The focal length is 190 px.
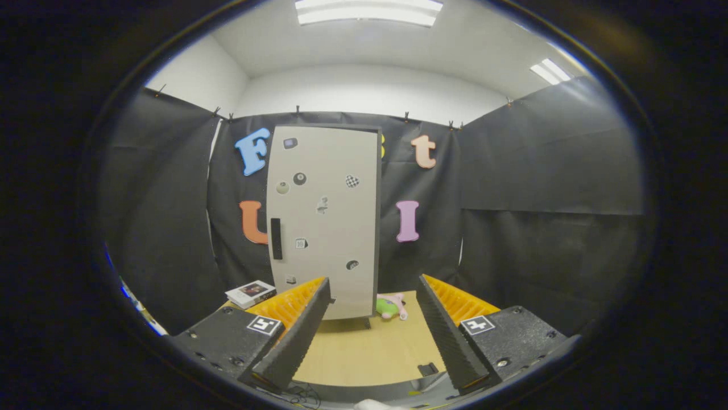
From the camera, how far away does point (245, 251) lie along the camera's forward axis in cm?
107.5

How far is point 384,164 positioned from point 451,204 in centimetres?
57.2

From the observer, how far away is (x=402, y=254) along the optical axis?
1200 mm

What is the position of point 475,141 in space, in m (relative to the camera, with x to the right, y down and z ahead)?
(0.725, -0.557, 1.042)

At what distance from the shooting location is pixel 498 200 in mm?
914

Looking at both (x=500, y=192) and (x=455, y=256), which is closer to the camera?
(x=500, y=192)

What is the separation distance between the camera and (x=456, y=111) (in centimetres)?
125.3

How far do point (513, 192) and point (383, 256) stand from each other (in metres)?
0.92

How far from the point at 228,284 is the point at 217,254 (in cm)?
28.3

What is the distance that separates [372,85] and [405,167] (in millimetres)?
914

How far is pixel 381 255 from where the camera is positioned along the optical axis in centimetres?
118.9

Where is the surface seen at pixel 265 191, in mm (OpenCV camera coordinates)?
(-704, -163, 1128)

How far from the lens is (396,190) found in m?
1.20

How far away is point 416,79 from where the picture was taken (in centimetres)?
125.8

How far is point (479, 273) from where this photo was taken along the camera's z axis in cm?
103.3

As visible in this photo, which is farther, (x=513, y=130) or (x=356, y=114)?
(x=356, y=114)

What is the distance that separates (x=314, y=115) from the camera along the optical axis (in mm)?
1042

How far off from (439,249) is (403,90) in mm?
1511

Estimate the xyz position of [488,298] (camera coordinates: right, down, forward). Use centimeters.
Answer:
(78.3, 64.9, 91.5)

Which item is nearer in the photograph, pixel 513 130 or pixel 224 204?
pixel 513 130

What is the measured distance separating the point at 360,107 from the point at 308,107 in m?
0.42
